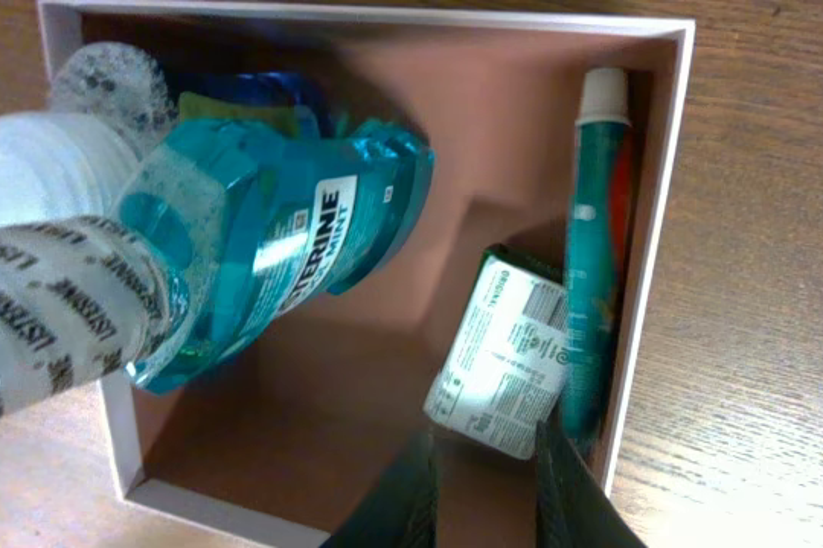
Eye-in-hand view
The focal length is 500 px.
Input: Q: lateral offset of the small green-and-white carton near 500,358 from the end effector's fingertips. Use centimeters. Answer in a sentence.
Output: The lateral move that lines the hand up with the small green-and-white carton near 500,358 is 1.2 cm right.
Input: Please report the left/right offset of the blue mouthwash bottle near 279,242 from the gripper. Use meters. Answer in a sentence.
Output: The lateral move that lines the hand up with the blue mouthwash bottle near 279,242 is 0.049 m left.
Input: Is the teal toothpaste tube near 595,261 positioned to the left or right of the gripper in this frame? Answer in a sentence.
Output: Measured against the claw, the teal toothpaste tube near 595,261 lies right.
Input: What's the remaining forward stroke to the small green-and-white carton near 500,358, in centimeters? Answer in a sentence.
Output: The small green-and-white carton near 500,358 lies ahead of the gripper tips, along the gripper axis, by 10.9 cm.
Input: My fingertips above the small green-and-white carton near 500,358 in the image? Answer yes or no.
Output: No.
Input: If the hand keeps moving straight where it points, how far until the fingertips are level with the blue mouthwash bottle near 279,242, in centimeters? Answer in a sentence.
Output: Depth-wise, along the approach, the blue mouthwash bottle near 279,242 lies in front of the fingers by 4.4 cm.
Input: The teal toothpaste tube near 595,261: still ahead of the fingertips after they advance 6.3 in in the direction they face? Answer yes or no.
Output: No
